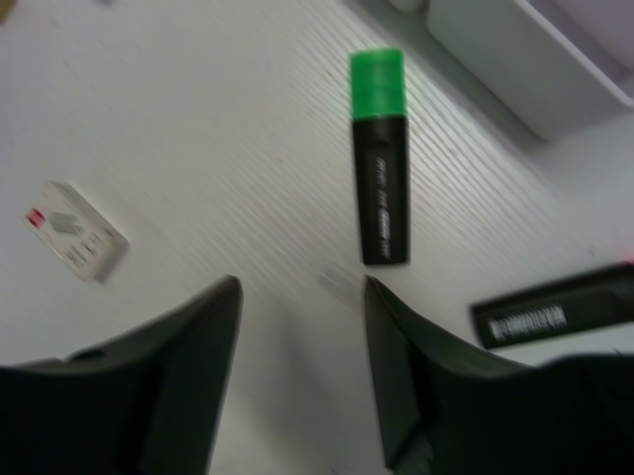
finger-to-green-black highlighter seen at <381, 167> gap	3.0in
